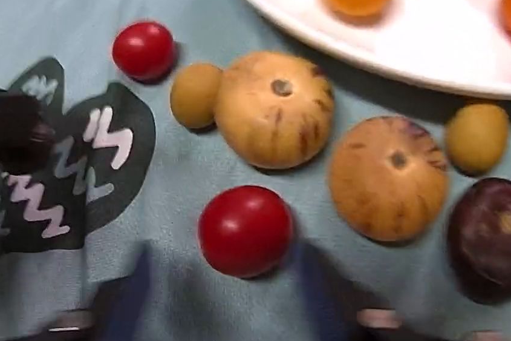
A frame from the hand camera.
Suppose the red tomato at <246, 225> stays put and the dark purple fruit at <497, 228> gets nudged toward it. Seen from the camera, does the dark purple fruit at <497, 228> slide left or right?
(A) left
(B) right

A

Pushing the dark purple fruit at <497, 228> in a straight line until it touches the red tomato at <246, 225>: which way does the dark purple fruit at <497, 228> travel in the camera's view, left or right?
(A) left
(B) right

A

